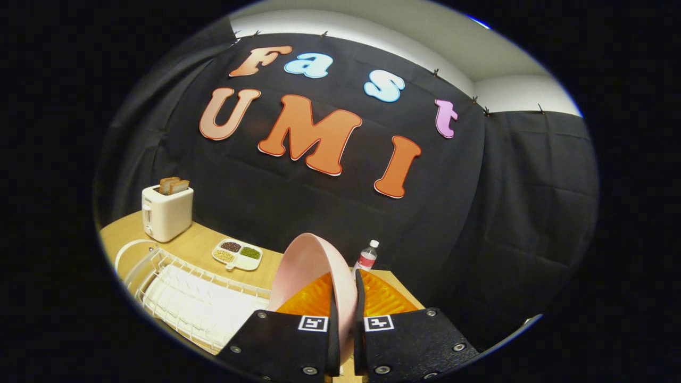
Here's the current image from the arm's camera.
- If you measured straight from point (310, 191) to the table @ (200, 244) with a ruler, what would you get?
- 18.8 in.
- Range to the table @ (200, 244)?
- 16.2 in.
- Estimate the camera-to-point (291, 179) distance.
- 25.2 in.
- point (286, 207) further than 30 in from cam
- Nope.
